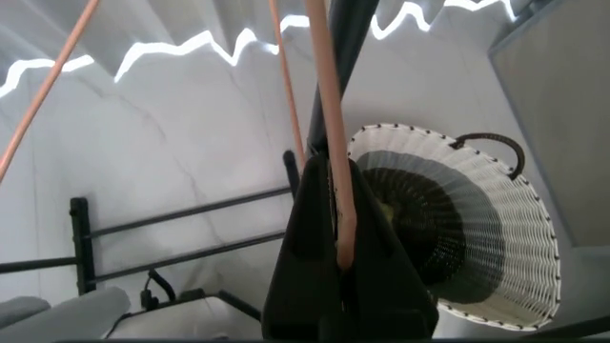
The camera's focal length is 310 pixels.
Query: Depth-wise, how much farther is pixel (496, 19) than pixel (512, 265)?
Result: ~54.4 centimetres
Query: From this vantage point, how far off is pixel (578, 191)?
Result: ~102.8 centimetres
Query: How far does pixel (578, 191) sit from pixel (496, 19)?
Result: ~75.6 centimetres
